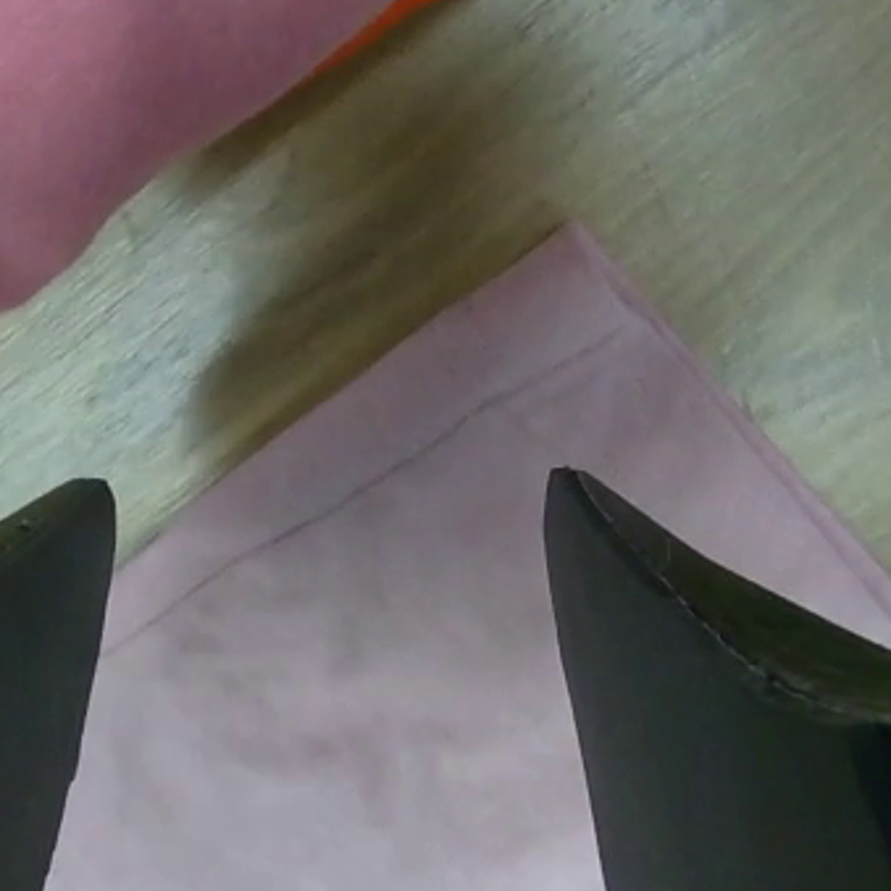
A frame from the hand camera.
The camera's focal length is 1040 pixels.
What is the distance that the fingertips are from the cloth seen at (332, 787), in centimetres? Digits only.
6.9
